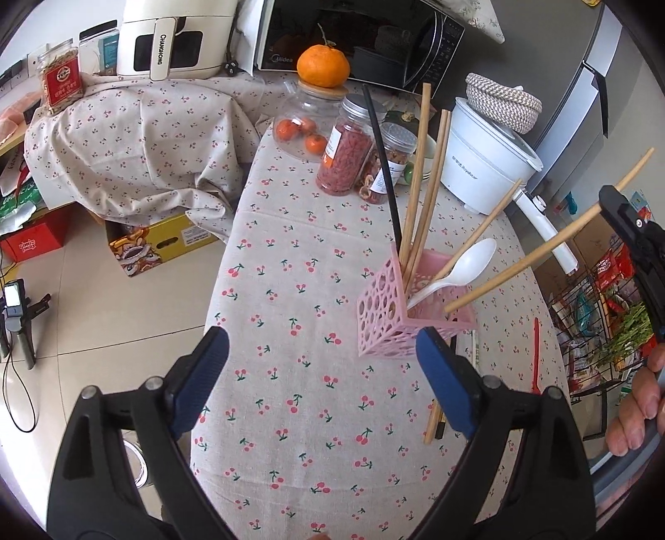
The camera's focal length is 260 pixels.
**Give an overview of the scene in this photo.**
A table with a patterned cloth stands in a kitchen-like room, holding utensils in a basket, some jars and a white pot with a handle. Behind it are a microwave and another white appliance on a covered surface, with boxes on the tiled floor. Dark gripper parts show at the bottom, and a person's hand is at the right edge.

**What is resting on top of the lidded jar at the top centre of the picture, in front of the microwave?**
It is an orange, pumpkin-like fruit with a stem.

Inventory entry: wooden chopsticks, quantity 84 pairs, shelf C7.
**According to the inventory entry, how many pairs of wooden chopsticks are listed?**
The entry lists 84 pairs of wooden chopsticks.

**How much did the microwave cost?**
Can't tell from the photo.

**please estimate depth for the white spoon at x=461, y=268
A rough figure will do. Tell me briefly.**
Roughly 0.19 metres from the viewpoint.

